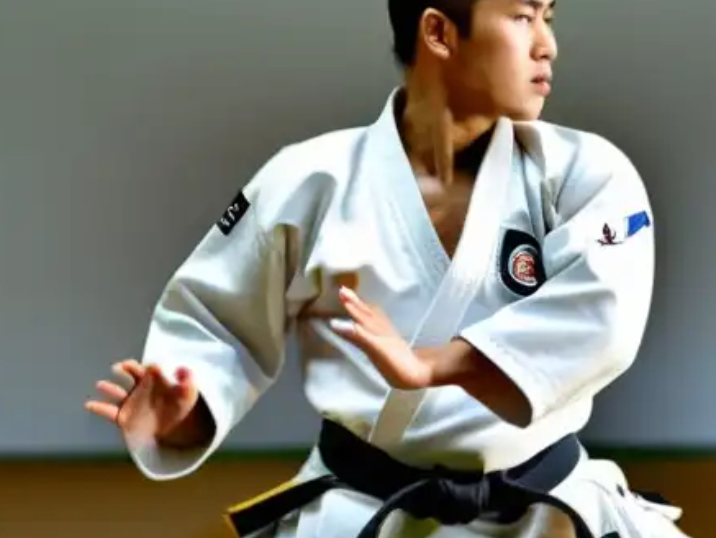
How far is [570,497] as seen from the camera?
203 cm

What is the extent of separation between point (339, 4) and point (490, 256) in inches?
161

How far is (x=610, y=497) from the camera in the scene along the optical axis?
205 cm

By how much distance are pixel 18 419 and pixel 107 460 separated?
0.38 meters

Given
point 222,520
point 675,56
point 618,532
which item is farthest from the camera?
point 675,56

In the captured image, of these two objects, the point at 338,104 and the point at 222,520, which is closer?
the point at 222,520

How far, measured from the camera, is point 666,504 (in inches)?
84.4

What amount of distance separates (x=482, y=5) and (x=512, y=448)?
1.72ft

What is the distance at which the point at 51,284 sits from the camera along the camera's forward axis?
613cm

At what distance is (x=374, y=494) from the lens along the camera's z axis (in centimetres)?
205

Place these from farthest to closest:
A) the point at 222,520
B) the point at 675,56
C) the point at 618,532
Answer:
the point at 675,56, the point at 222,520, the point at 618,532

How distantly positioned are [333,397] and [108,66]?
13.8 ft

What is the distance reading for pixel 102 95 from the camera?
20.0 feet

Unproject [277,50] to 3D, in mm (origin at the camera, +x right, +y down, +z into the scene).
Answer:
(-271, -743, 6053)

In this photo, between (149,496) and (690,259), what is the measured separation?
204 cm

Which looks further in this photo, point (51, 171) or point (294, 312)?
point (51, 171)

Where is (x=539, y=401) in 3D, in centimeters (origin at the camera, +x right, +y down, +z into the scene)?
(20, 14, 189)

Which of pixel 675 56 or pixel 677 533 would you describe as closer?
pixel 677 533

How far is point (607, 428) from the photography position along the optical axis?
6009mm

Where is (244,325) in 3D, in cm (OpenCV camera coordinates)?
(-14, 7, 216)

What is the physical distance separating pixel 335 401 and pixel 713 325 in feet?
13.6

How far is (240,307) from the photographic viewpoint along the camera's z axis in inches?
84.1

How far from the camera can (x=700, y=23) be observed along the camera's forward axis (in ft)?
19.5
